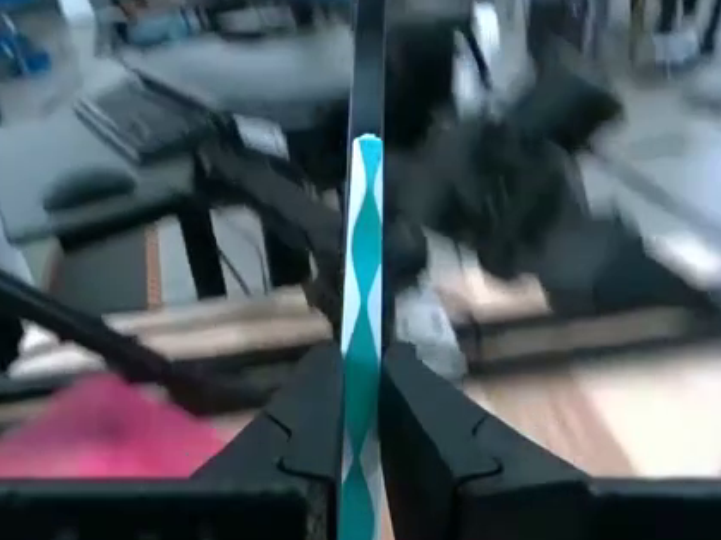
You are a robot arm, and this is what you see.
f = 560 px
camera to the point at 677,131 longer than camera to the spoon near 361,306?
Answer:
Yes
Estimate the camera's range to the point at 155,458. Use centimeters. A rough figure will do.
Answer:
43 cm
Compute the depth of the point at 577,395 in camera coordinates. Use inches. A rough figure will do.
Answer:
19 in
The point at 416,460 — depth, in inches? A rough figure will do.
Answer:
3 in
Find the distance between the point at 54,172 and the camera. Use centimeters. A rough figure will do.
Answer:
78 cm
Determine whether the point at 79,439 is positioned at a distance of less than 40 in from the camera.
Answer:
Yes
